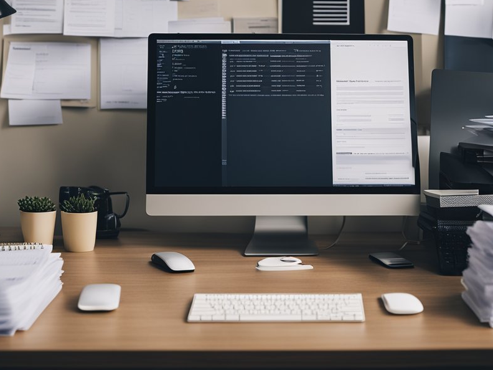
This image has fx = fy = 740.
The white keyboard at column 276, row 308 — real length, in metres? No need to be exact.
0.3 meters
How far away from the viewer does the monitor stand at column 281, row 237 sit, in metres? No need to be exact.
1.7 meters
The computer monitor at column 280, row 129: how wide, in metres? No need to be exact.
0.6 meters
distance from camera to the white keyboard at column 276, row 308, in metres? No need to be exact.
1.3 meters
